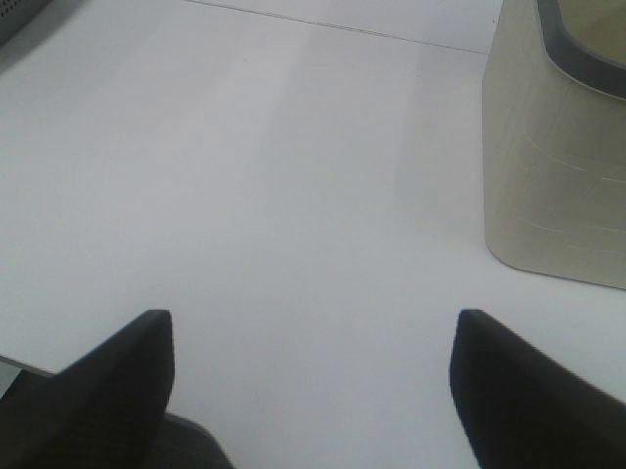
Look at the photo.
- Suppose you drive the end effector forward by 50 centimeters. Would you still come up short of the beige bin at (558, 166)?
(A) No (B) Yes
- (A) No
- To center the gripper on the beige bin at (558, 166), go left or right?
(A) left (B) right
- (B) right
